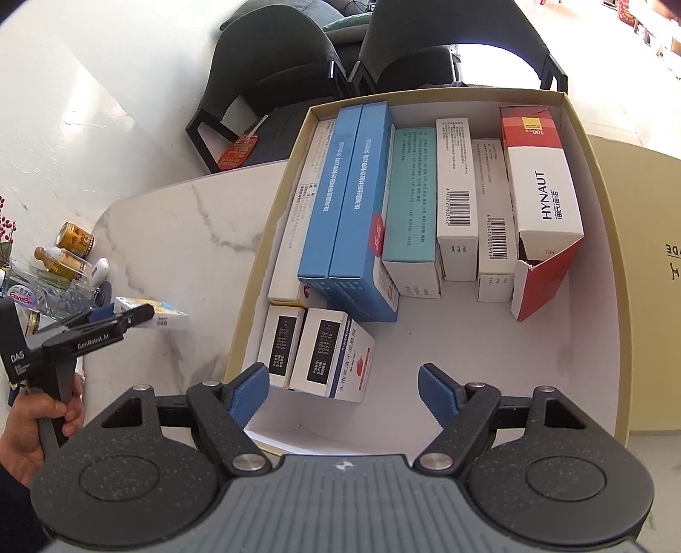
Determine whether the spot at x=370, y=166 is located at a distance greater than 14 cm from the camera. Return a boolean. True
Tell me the distance from the viewpoint to the spot at x=413, y=269. I need it in cm. 23.0 cm.
Checking: how far is the spot at x=312, y=348 from my camera right now (cm)? 20.8 cm.
